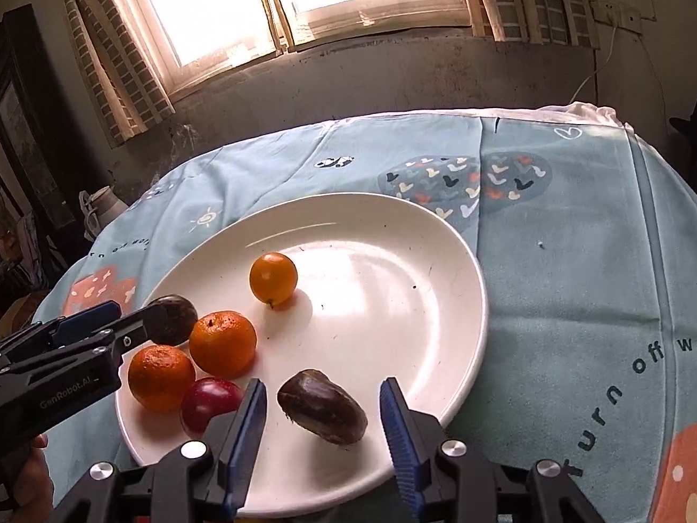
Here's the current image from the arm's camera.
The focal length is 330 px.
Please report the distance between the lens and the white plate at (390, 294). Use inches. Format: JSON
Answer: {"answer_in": 8.6}
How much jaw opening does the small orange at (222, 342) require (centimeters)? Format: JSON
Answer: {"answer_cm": 4.3}
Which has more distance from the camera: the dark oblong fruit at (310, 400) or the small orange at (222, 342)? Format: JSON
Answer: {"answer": "small orange"}
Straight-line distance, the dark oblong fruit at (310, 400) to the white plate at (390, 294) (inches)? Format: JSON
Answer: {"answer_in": 4.7}
